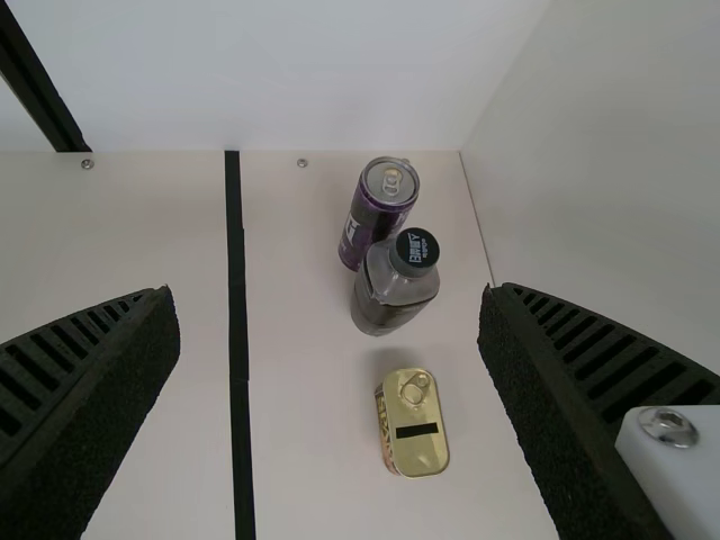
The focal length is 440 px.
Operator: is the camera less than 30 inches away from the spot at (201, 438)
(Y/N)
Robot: Y
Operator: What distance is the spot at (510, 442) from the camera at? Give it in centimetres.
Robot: about 48.4 centimetres
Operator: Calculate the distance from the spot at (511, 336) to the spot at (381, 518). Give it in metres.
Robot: about 0.410 metres
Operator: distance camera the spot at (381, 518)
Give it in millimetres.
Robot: about 430 millimetres
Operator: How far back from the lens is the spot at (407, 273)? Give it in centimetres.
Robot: about 36.7 centimetres
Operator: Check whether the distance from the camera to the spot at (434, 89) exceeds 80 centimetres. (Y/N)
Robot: N
